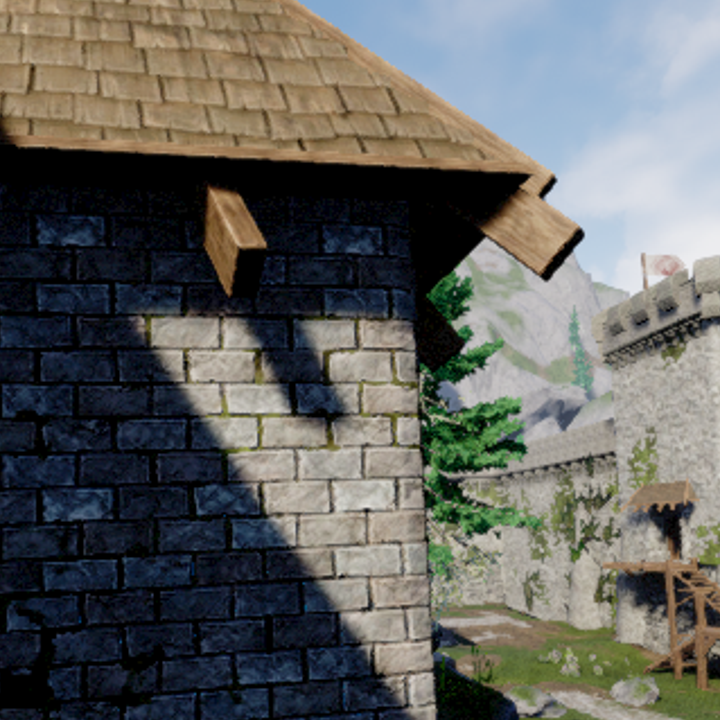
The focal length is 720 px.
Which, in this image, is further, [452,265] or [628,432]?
[628,432]

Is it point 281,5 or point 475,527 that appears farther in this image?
point 475,527

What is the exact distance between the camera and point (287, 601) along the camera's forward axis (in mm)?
3819

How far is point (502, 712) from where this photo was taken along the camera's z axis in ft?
35.7

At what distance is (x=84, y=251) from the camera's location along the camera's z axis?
13.2 ft

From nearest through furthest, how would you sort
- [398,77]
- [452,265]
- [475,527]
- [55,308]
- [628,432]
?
[55,308] < [398,77] < [452,265] < [475,527] < [628,432]

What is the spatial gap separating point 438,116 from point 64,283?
7.59 ft

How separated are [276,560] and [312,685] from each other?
0.72 meters

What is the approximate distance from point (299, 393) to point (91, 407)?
3.76 feet

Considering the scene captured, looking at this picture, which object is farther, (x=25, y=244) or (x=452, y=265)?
(x=452, y=265)

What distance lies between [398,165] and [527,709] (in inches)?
1322

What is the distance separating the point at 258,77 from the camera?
4505 millimetres

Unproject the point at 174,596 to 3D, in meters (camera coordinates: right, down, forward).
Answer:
(-1.00, 1.28, 3.67)

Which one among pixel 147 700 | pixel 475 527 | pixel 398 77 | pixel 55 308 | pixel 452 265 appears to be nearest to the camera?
pixel 147 700

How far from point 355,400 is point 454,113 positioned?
5.56 feet

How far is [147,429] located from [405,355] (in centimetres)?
155

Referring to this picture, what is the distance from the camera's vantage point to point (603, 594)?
56.4 metres

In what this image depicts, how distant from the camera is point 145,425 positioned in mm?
3869

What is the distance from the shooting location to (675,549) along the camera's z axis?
153 feet

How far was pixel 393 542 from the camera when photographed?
13.3 ft

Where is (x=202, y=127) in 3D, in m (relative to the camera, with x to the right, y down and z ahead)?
(-0.84, -1.16, 3.99)

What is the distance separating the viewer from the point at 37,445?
3696 mm

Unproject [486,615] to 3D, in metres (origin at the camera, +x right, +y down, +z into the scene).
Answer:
(11.47, 23.36, 63.76)
